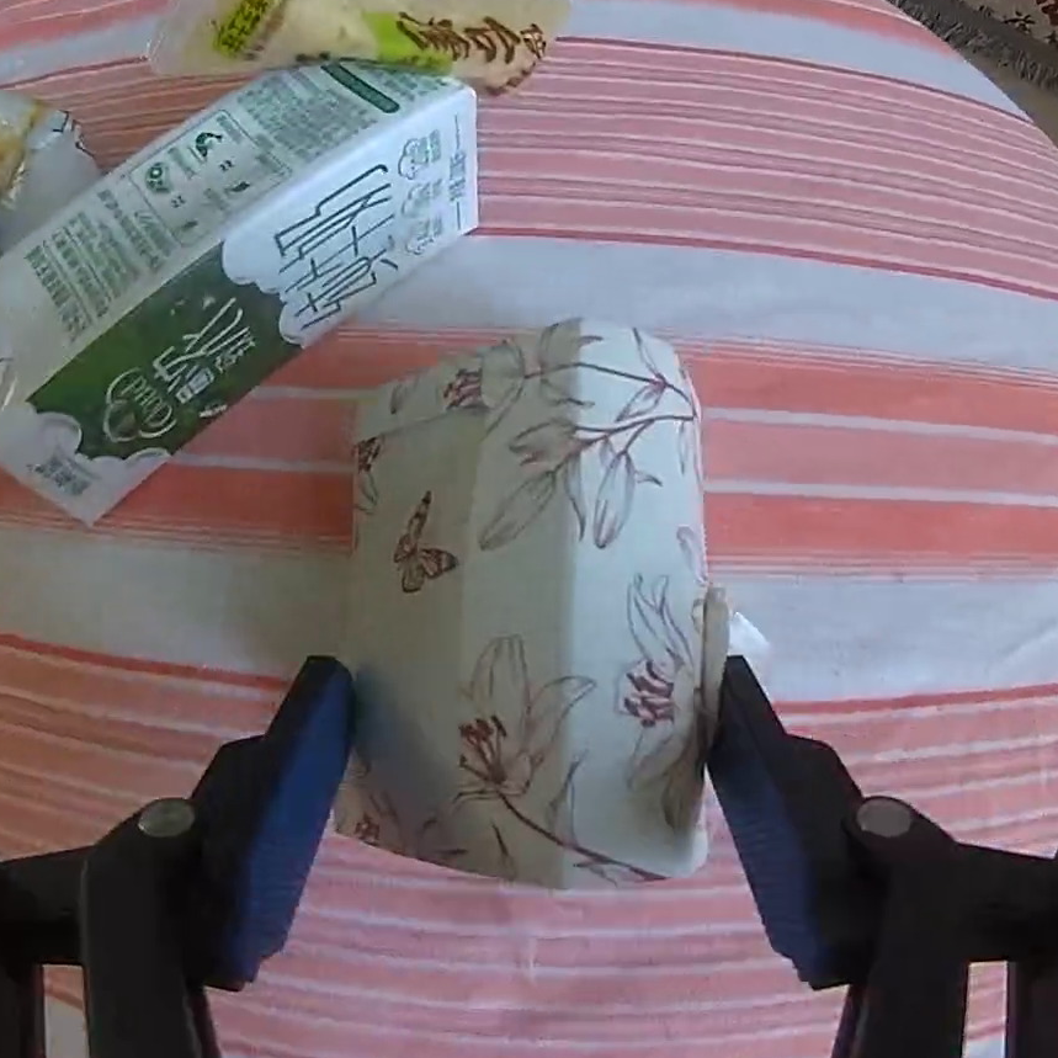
Input: Turn the photo upside down with a half-turn. Is the floral paper pack then to the left or right of the yellow snack wrapper? Answer in JSON.
Output: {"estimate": "left"}
Input: Tapping the yellow snack wrapper on its left edge sends it which way, toward the centre or away from the centre of the image? Answer in JSON.
Output: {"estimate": "toward the centre"}
Input: Which vertical line of a 3x3 composition grid lies closer to the green-and-white milk carton located at (x=205, y=308): left or right? Answer in JSON.
Output: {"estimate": "left"}
